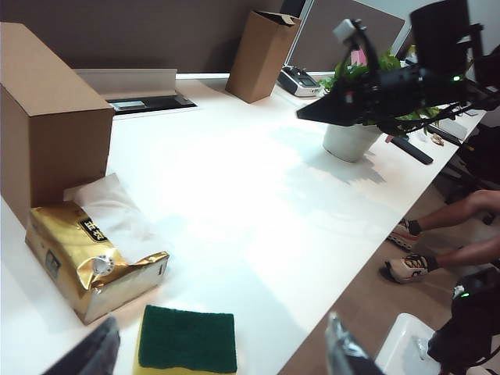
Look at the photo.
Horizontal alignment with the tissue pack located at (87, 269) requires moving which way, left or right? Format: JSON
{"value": "left"}
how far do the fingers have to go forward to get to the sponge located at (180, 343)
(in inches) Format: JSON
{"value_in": 7.1}
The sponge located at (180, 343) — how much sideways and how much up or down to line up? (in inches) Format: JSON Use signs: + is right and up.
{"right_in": -2.8, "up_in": -9.5}
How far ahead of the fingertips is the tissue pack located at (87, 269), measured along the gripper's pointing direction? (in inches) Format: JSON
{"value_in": 8.5}
